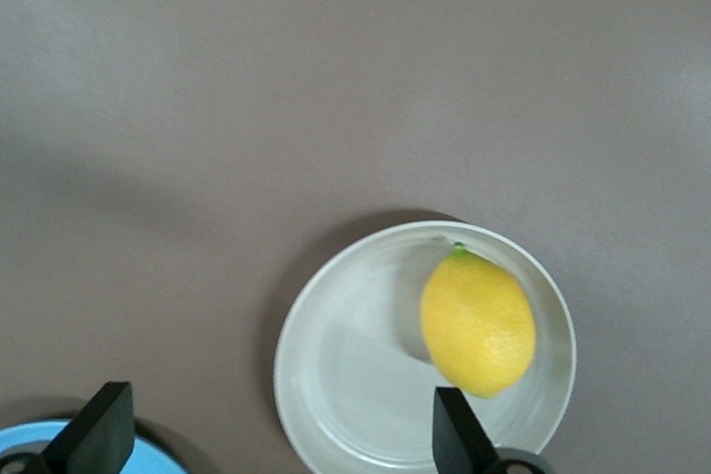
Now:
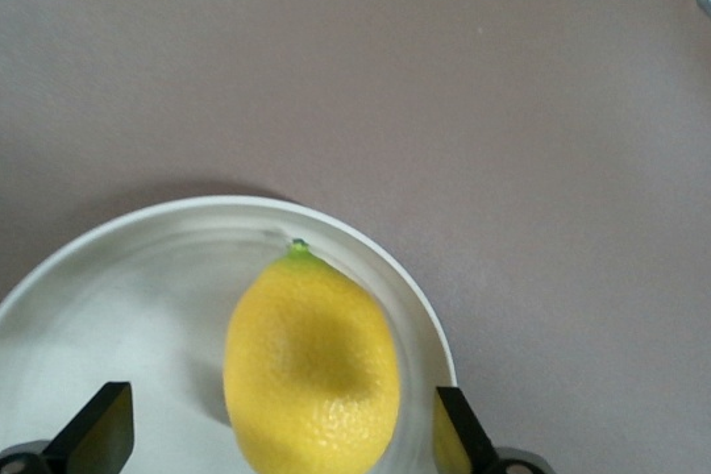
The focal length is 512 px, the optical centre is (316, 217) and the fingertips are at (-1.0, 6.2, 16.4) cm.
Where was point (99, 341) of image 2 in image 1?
[342, 314]
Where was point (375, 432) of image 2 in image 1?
[523, 354]
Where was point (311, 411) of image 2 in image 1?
[483, 344]
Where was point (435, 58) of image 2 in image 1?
[534, 103]
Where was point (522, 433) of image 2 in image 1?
[627, 357]
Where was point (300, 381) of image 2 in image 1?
[475, 328]
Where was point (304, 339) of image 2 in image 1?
[473, 303]
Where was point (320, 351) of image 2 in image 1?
[484, 310]
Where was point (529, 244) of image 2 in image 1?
[618, 222]
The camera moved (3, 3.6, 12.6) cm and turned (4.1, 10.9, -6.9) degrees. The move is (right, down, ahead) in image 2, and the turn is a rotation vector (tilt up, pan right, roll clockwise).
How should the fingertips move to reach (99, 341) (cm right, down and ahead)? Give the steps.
In image 1: (342, 314)
Lens distortion: small
With the camera's turn undone = (342, 314) rotated by (-4.1, -10.9, 6.9) degrees = (229, 350)
Shift in x = 229 - 99 = 130 px
Pixels from centre = 229 - 316 = -87 px
Depth = (focal length · move right - pixels from centre · move ahead) / shift = (512 · 3 - (-87) · 12.6) / 130 = (1536 - (-1096.2)) / 130 = 2632.2 / 130 = 20.2 cm
Right of the camera = (x - centre x) · depth / focal length = (99 - 316) · 20.2 / 512 = -8.6 cm
Down from the camera = (y - centre y) · depth / focal length = (341 - 217) · 20.2 / 512 = 4.9 cm
Offset = (right, down, depth) - fingertips = (-8.6, 4.9, 20.2) - (-1.0, 6.2, 16.4) = (-7.6, -1.3, 3.8) cm
If I closed now, would that point be between the fingertips? no
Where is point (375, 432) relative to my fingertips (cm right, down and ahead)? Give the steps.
In image 1: (523, 354)
Lens distortion: small
With the camera's turn undone = (523, 354) rotated by (-4.1, -10.9, 6.9) degrees = (401, 403)
Shift in y = 403 - 432 = -29 px
Pixels from centre = 403 - 217 = 186 px
Depth = (focal length · move down - pixels from centre · move ahead) / shift = (512 · 3.6 - 186 · 12.6) / (-29) = (1843.2 - 2343.6) / (-29) = -500.4 / (-29) = 17.3 cm
Right of the camera = (x - centre x) · depth / focal length = (375 - 316) · 17.3 / 512 = 2.0 cm
Down from the camera = (y - centre y) · depth / focal length = (432 - 217) · 17.3 / 512 = 7.3 cm
Offset = (right, down, depth) - fingertips = (2.0, 7.3, 17.3) - (-1.0, 6.2, 16.4) = (3.0, 1.1, 0.9) cm
If I closed now, would that point be between the fingertips? maybe
